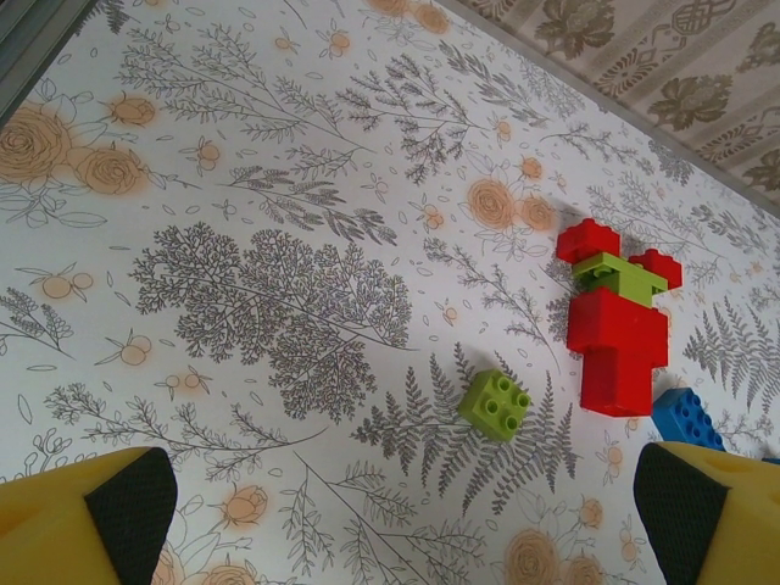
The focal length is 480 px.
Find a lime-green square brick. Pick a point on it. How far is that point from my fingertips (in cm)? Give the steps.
Where the fingertips would meet: pixel (403, 467), depth ≈ 9.4 cm
Lime-green square brick: pixel (494, 405), depth ≈ 28.0 cm
Forward = object depth − fingertip depth = 28.0 − 9.4 = 18.6 cm
Right of the fingertips ≈ 5.7 cm
Down from the fingertips ≈ 3.2 cm
Total distance = √(forward² + right² + down²) = √(18.6² + 5.7² + 3.2²) = 19.7 cm
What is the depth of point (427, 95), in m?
0.351
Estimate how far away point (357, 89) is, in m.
0.328
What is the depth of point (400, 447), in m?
0.273
